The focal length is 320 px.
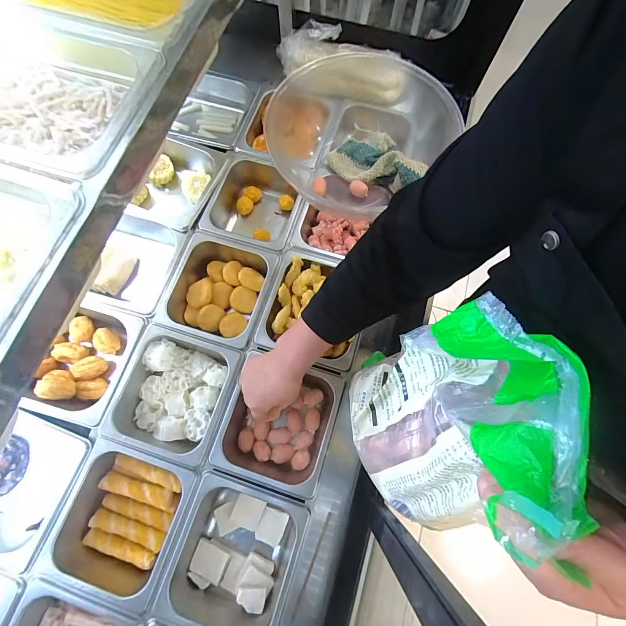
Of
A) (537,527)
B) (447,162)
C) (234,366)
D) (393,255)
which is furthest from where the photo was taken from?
(234,366)

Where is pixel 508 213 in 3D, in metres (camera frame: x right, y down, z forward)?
(0.150, -0.076, 0.248)

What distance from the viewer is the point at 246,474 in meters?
0.452

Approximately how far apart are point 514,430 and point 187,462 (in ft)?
1.359

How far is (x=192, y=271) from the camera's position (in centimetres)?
58.1

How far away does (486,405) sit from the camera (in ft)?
0.794

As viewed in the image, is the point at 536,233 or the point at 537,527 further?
the point at 536,233

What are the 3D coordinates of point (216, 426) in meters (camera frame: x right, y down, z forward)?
(-0.140, 0.165, 0.472)

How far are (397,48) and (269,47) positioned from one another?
10.77 inches

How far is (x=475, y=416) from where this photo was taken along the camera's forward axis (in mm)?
236

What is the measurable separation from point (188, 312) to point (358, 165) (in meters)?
0.395

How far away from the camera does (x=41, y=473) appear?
1.648ft

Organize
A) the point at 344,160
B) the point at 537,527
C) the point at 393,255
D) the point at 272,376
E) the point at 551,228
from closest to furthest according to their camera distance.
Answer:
the point at 537,527 → the point at 551,228 → the point at 393,255 → the point at 272,376 → the point at 344,160

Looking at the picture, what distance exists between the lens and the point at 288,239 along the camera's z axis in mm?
560

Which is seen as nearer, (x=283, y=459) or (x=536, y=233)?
(x=536, y=233)

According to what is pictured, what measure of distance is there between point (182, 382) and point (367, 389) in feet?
0.984

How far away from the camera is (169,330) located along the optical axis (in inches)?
19.80

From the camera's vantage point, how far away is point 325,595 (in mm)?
418

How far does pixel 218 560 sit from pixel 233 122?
785 mm

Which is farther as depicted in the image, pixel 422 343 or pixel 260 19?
pixel 260 19

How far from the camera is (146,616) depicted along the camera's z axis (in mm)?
406

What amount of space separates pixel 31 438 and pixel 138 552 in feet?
0.820

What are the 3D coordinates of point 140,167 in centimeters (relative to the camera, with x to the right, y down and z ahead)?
(-27.8, -23.5, 52.3)
